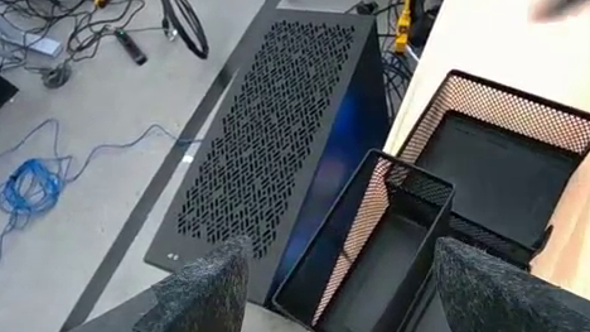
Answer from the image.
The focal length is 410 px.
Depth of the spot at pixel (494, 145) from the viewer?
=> Roughly 17.6 in
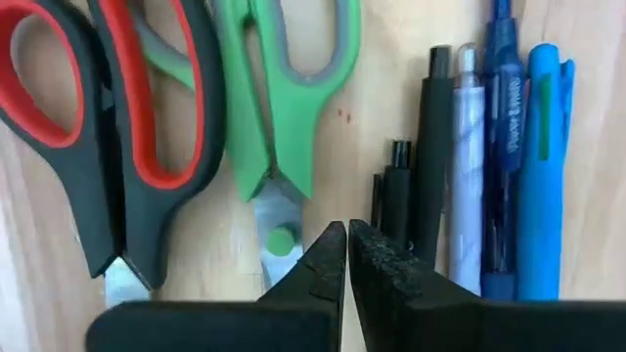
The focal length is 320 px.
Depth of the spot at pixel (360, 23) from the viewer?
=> Roughly 3.8 in
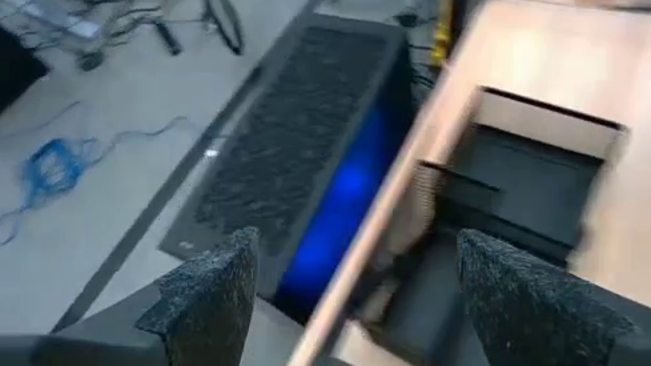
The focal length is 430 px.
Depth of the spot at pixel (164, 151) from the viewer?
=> Roughly 62.8 in
